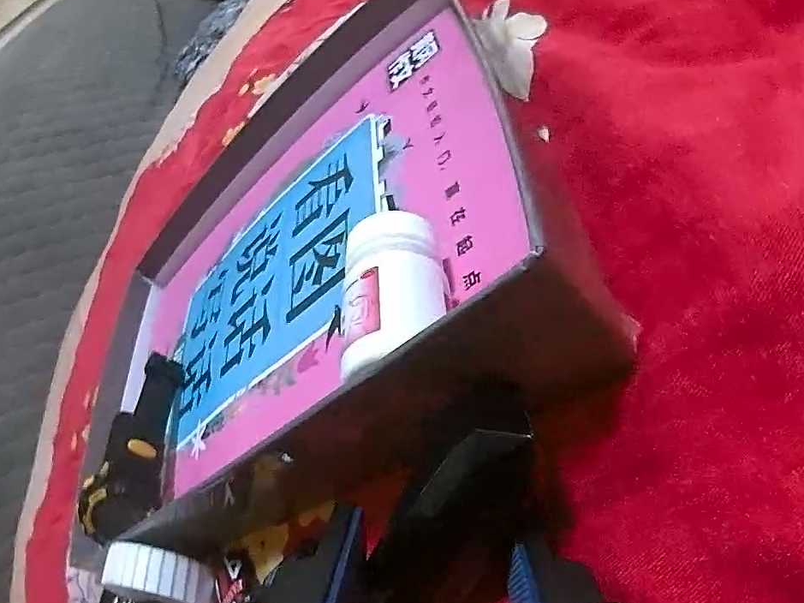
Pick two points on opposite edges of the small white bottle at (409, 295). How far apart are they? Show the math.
Actual size ≈ 2.4 cm
Endpoints: (345, 294), (447, 297)
Size in the image = √((447 - 345)² + (297 - 294)²) = 102 px
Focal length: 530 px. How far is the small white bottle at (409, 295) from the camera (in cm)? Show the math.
Distance from the camera = focal length · actual size / size in the image = 530 · 2.4 / 102 = 12.5 cm
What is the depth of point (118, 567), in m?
0.17
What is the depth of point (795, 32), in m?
0.10
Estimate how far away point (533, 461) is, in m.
0.09
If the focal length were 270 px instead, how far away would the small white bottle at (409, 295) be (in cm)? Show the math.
Distance from the camera = focal length · actual size / size in the image = 270 · 2.4 / 102 = 6.4 cm
